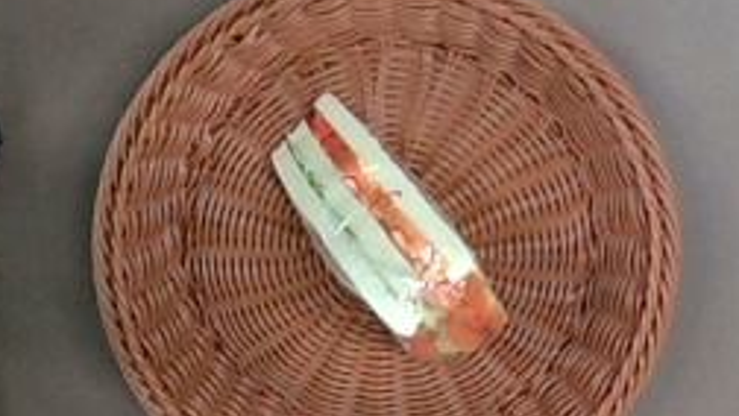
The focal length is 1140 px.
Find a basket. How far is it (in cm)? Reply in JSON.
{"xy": [200, 309], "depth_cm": 61.4}
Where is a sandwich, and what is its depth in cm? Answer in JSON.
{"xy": [388, 224], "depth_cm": 51.7}
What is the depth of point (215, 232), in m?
0.606
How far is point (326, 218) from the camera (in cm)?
53.8
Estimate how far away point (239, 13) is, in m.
0.544
